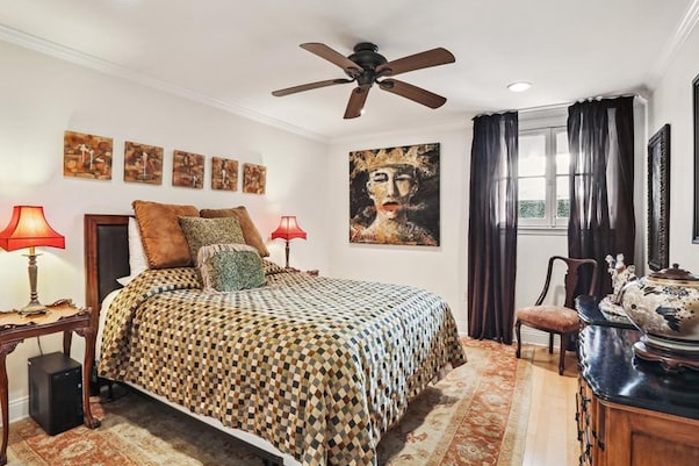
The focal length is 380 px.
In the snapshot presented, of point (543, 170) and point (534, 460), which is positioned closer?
point (534, 460)

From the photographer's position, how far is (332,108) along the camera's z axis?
4007 mm

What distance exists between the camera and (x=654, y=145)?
9.88ft

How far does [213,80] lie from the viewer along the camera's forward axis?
10.6 ft

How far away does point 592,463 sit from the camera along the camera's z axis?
1.20 m

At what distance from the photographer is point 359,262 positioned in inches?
207

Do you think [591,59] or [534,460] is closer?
[534,460]

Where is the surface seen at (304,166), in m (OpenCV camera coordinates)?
(-0.60, -0.88, 5.04)

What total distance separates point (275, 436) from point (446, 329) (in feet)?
5.37

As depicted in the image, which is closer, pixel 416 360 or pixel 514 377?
pixel 416 360

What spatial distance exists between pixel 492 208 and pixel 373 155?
174 centimetres

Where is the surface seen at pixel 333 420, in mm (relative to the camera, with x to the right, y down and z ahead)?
(-69, 808, 1641)

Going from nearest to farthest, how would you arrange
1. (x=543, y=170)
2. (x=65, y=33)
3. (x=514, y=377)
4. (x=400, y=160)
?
(x=65, y=33), (x=514, y=377), (x=543, y=170), (x=400, y=160)

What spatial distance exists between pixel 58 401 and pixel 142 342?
59cm

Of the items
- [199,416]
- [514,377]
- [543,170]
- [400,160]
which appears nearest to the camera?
[199,416]

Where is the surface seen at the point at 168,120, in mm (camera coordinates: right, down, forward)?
(-1627, -1015, 3395)

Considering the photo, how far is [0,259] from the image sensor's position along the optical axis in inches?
94.2

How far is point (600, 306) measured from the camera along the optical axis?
2.39 meters

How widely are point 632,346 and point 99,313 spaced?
323cm

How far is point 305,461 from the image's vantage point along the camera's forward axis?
5.13 feet

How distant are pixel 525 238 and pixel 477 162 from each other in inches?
38.7

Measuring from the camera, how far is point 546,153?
161 inches

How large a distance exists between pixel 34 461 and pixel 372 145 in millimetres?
4415
